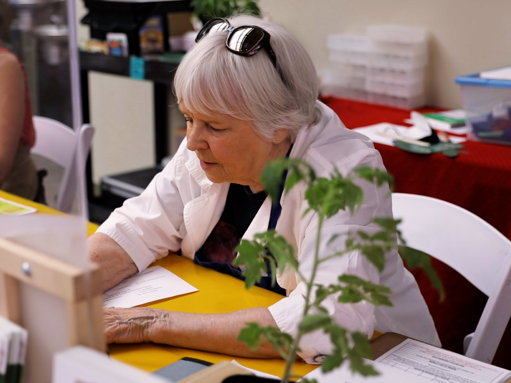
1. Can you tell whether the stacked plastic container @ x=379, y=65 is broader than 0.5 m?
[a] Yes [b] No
[b]
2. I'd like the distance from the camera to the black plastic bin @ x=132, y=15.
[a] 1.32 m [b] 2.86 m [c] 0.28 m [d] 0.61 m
[b]
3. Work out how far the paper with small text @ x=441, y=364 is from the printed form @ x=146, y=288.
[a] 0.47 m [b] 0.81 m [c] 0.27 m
[a]
